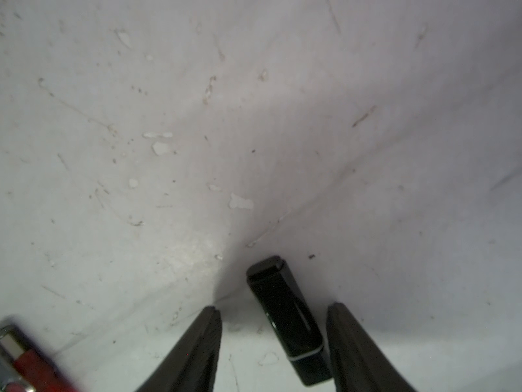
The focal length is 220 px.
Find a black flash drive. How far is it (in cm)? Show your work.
Pixel: (272, 282)
Opposite edges: (274, 330), (310, 312)
Size in the image = sqrt((310 - 274)**2 + (330 - 312)**2) = 40 px
Real size ~ 1.6 cm
Distance = focal length * real size / size in the image = 220 * 1.6 / 40 = 8.8 cm
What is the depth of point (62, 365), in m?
0.113
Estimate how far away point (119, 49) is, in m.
0.075
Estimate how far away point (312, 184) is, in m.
0.082
